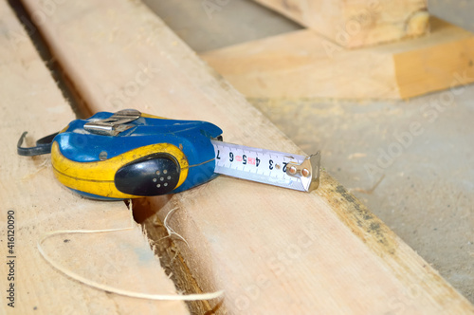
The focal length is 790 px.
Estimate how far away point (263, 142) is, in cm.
53.9
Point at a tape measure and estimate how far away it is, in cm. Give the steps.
Position in the image: (159, 157)
Edge pixels: (17, 149), (319, 166)
Span in the image = sqrt((319 - 17)^2 + (166 - 149)^2) = 302 px
Physical span ≈ 18.4 cm
Distance from the camera = focal length * physical span / span in the image = 790 * 18.4 / 302 = 48.1 cm
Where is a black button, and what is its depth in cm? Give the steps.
Position in the image: (149, 176)
Edge pixels: (115, 182), (179, 169)
Span in the image = sqrt((179 - 115)^2 + (182 - 169)^2) = 65 px
Physical span ≈ 3.9 cm
Distance from the camera = focal length * physical span / span in the image = 790 * 3.9 / 65 = 47.4 cm
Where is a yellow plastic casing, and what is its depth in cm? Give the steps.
Position in the image: (108, 170)
Edge pixels: (56, 176), (187, 160)
Span in the image = sqrt((187 - 56)^2 + (176 - 160)^2) = 132 px
Physical span ≈ 8.0 cm
Distance from the camera = focal length * physical span / span in the image = 790 * 8.0 / 132 = 47.9 cm
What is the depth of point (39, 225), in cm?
48.1
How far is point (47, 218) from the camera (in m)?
0.486
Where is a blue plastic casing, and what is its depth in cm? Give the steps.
Position in the image: (145, 137)
Edge pixels: (54, 138), (213, 148)
Span in the image = sqrt((213 - 54)^2 + (148 - 138)^2) = 159 px
Physical span ≈ 9.8 cm
Distance from the camera = focal length * physical span / span in the image = 790 * 9.8 / 159 = 48.7 cm
